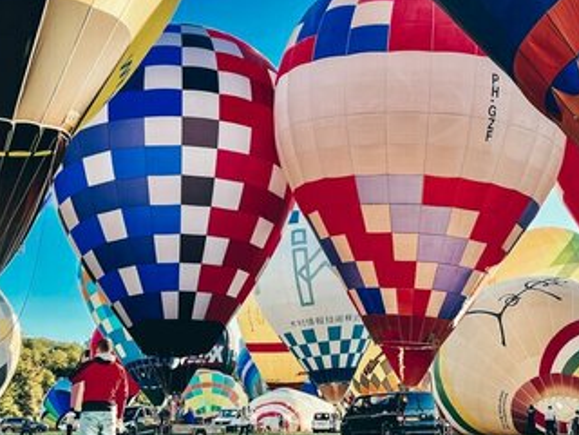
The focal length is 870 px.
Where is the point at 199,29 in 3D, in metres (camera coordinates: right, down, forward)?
(-1.54, -3.23, 14.90)

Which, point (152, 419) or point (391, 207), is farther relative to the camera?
point (152, 419)

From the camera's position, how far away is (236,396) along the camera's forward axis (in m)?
34.4

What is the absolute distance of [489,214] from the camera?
40.5 ft

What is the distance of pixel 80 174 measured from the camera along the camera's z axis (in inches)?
540

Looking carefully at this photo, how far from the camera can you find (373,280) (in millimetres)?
12561

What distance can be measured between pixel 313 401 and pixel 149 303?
43.9 ft

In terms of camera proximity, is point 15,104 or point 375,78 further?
point 375,78

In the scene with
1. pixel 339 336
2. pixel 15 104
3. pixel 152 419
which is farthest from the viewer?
pixel 339 336

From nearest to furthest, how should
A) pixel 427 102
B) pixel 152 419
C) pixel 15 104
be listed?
pixel 15 104 → pixel 427 102 → pixel 152 419

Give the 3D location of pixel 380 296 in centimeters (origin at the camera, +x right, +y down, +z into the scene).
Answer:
(132, 113, 1254)

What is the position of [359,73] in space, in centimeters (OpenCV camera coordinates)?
(99, -205, 1224)

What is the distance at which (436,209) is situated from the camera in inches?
476

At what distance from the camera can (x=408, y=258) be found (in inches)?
482

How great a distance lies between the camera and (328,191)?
12728 millimetres

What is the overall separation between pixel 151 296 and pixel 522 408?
637 centimetres

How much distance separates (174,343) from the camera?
13.8m

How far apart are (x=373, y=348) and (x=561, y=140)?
1158cm

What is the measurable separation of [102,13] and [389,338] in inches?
316

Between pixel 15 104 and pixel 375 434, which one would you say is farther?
pixel 375 434

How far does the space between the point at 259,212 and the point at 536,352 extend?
5131 millimetres

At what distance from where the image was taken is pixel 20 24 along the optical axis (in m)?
5.43

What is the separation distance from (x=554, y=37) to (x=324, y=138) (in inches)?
249
